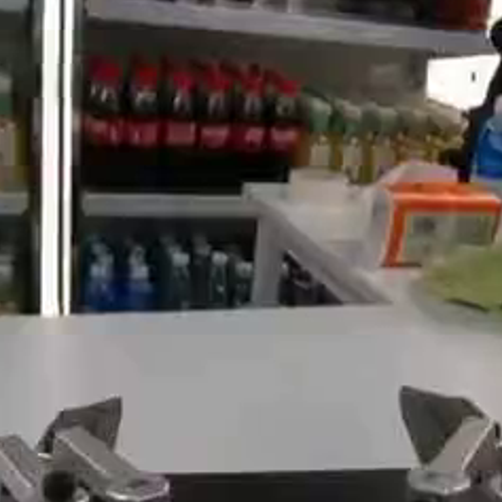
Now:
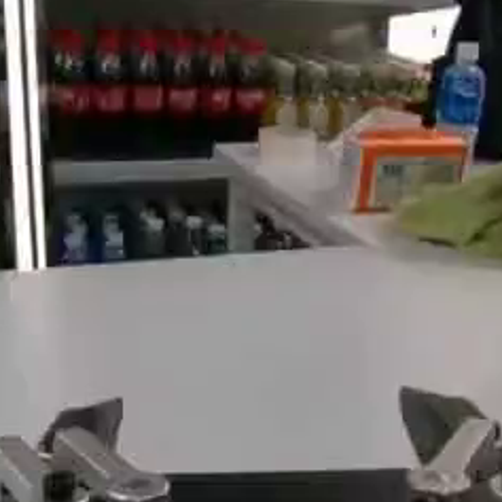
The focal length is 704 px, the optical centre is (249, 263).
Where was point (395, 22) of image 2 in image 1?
[434, 65]
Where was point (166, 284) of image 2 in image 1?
[184, 340]
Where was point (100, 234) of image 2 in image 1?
[126, 265]
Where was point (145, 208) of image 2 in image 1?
[172, 243]
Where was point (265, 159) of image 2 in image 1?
[295, 204]
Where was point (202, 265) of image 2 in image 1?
[223, 320]
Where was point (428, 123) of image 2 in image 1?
[463, 177]
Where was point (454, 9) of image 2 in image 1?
[494, 57]
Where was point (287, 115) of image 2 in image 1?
[319, 155]
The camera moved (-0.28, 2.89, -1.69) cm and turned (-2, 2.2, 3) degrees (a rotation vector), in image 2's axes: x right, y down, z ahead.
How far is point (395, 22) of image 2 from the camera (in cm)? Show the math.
Match in image 1: (434, 65)
Lens distortion: small
Without the rotation = (434, 65) rotated by (2, -2.2, -3) degrees = (396, 31)
Disparity in y = 31 - 22 = 9 px, too small to triangulate
Depth ≈ 180.7 cm
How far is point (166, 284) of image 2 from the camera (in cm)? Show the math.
Match in image 1: (184, 340)
Lens distortion: small
Without the rotation = (184, 340) rotated by (2, -2.2, -3) degrees = (160, 319)
Disparity in y = 319 - 284 = 35 px
Pixels from centre = 319 - 263 = 56 px
Depth = (focal length · move down - pixels from centre · move ahead) / disparity = (704 · 2.89 - 56 · (-1.69)) / 35 = (2034.56 - (-94.64)) / 35 = 2129.2 / 35 = 60.8 cm
